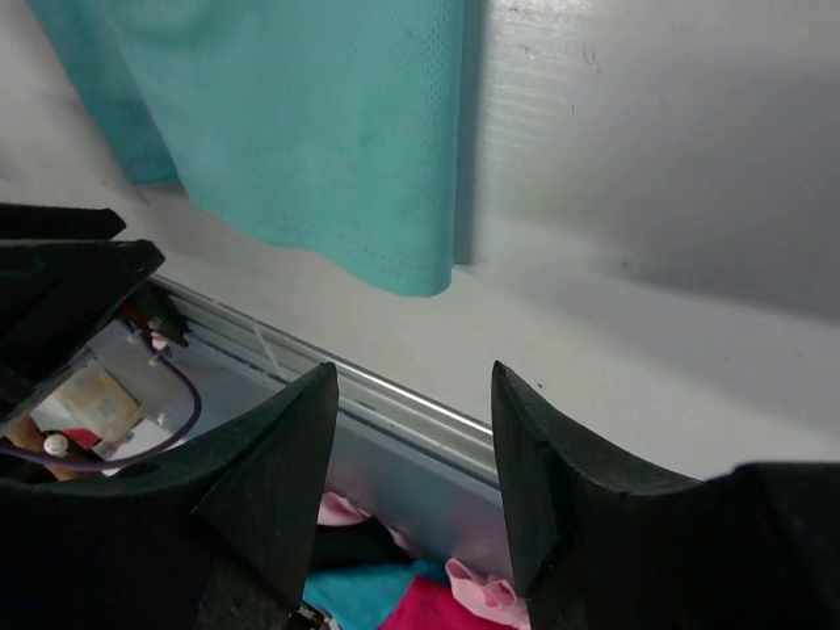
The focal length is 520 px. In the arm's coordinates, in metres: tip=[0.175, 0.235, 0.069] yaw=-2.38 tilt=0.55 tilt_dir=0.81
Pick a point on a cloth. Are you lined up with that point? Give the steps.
Cloth: pixel (305, 114)
Spot straight below the gripper: (501, 255)
Error right in the image ≈ -0.066 m
Error up in the image ≈ 0.041 m
Image right, in the arm's axes = (cos(yaw), sin(yaw)) = (cos(-2.38), sin(-2.38)) = (-0.724, -0.690)
Image up, in the arm's axes = (-sin(yaw), cos(yaw)) = (0.690, -0.724)
Move = error right × image right + error up × image up = -0.066 × (-0.724, -0.690) + 0.041 × (0.690, -0.724) = (0.076, 0.016) m
Target = tip + move = (0.175, 0.235) + (0.076, 0.016) = (0.251, 0.251) m
Distance to move = √(0.076² + 0.016²) = 0.078 m
Lined up (within 0.02 m)? 0.078 ≥ 0.02, so no
